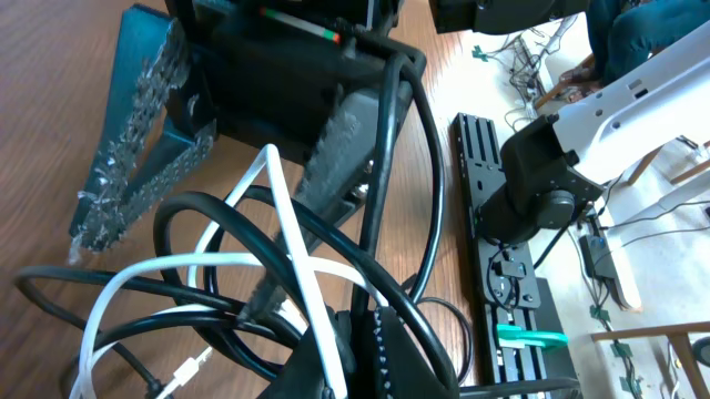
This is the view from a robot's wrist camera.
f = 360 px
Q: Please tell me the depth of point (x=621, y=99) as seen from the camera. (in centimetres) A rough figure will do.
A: 28 cm.
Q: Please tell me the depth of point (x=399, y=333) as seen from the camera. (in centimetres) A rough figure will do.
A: 8 cm.
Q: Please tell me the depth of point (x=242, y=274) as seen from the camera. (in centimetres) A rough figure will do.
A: 36 cm.
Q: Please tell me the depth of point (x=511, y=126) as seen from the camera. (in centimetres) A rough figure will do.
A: 203 cm.
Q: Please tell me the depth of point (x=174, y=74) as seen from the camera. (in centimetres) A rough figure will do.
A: 13 cm.
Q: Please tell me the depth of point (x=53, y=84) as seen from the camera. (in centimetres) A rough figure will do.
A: 43 cm.
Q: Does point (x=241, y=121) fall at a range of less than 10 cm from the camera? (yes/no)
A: No.
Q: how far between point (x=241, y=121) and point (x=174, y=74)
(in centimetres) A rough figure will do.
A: 4 cm.
